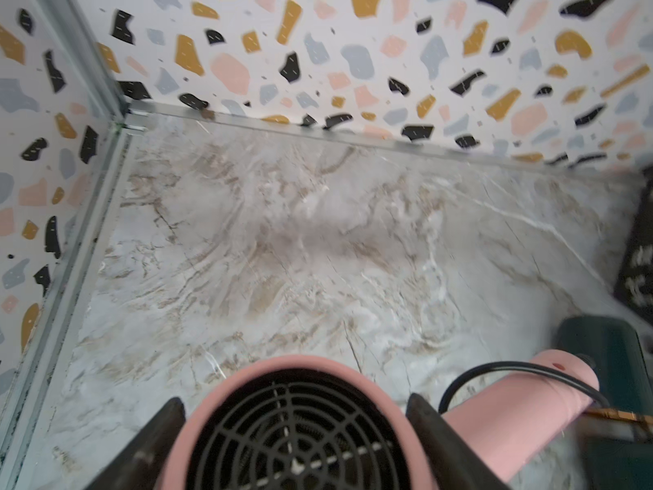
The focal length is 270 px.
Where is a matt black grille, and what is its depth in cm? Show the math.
Location: (296, 433)
Endpoints: (203, 429), (392, 429)
Apparent span = 392 - 203 = 189 px
True span ≈ 5.0 cm
Depth = focal length * true span / apparent span = 270 * 5.0 / 189 = 7.1 cm
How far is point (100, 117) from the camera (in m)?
0.44
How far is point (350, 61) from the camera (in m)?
0.38
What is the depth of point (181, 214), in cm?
39.3
